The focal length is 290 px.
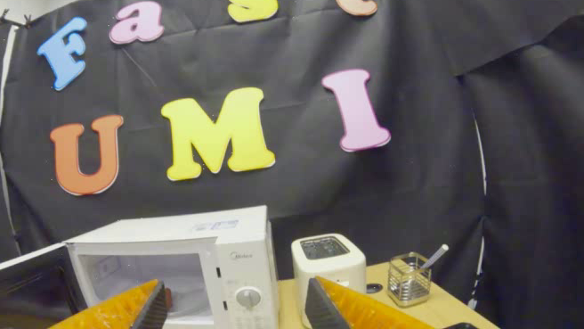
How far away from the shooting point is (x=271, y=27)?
92.7cm

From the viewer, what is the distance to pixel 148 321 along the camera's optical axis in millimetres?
93

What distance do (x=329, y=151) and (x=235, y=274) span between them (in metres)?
0.565

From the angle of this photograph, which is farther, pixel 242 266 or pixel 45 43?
pixel 45 43

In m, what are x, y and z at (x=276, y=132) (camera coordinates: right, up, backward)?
(-0.047, 0.115, -0.900)

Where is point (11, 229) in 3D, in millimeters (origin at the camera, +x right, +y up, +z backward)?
(-1087, -299, -690)

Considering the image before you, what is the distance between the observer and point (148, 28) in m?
0.889

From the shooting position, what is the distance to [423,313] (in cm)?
47.6

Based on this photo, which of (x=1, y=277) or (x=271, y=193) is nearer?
(x=1, y=277)

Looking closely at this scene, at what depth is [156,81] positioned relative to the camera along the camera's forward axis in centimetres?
88.0

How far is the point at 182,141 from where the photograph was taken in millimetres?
877

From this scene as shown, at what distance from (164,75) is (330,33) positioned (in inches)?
24.39

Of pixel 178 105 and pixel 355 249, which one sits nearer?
pixel 355 249

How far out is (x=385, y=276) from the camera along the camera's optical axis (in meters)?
0.730

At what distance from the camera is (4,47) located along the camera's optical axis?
68.5 cm

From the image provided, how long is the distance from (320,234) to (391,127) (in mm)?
451

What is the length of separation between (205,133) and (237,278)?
596mm
